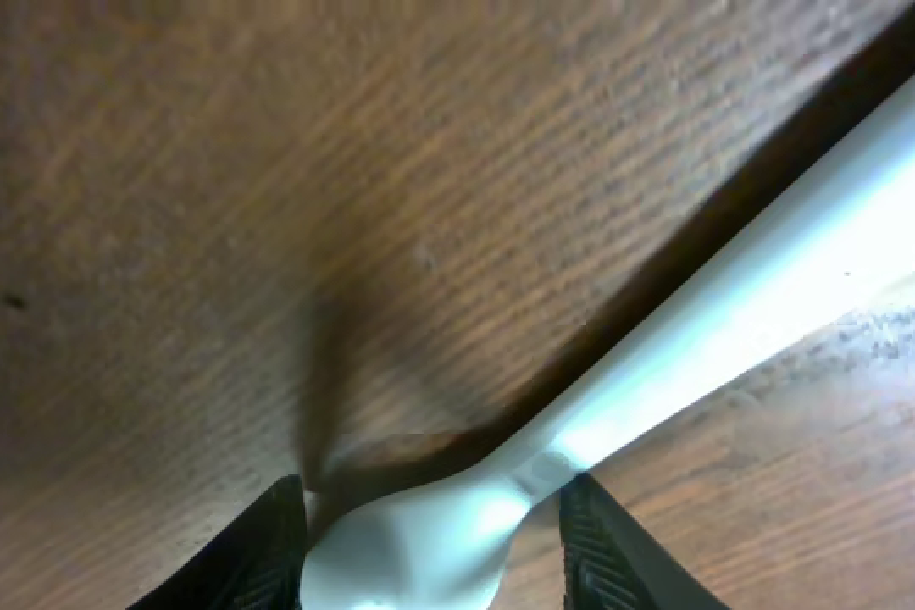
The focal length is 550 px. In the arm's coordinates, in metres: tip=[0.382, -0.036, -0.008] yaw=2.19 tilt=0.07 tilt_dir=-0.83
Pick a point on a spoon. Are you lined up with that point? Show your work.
Spoon: pixel (866, 219)
Where the gripper would land: (417, 505)
Error right in the image ≈ 0.055 m
Error up in the image ≈ 0.053 m
Image right, in the arm's axes = (cos(yaw), sin(yaw)) = (cos(2.19), sin(2.19)) = (-0.580, 0.814)
Image up, in the arm's axes = (-sin(yaw), cos(yaw)) = (-0.814, -0.580)
Move = error right · image right + error up · image up = 0.055 · (-0.580, 0.814) + 0.053 · (-0.814, -0.580) = (-0.075, 0.014) m
Target = tip + move = (0.382, -0.036) + (-0.075, 0.014) = (0.307, -0.022) m
Distance to move = √((-0.075)² + 0.014²) = 0.076 m
Lined up (within 0.02 m)? 0.076 ≥ 0.02, so no
